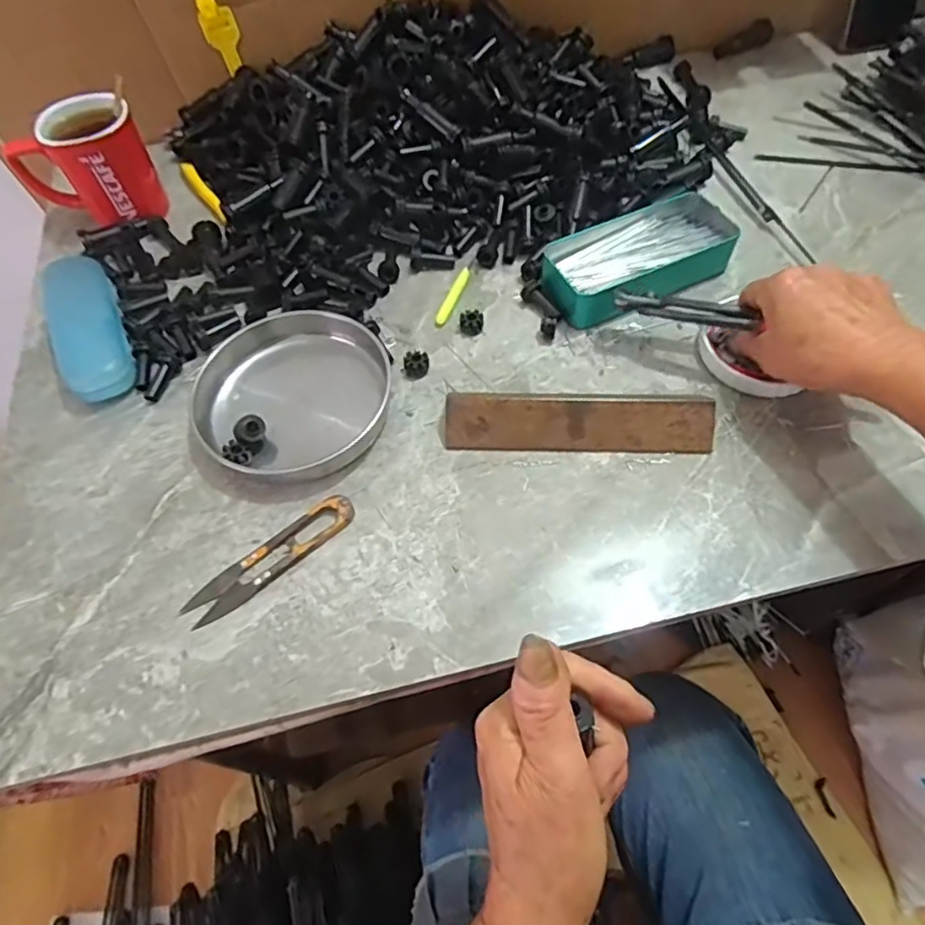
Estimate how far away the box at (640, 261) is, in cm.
49.9
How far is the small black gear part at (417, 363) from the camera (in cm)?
46.2
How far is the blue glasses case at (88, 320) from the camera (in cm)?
48.1
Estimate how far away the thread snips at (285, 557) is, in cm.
38.6
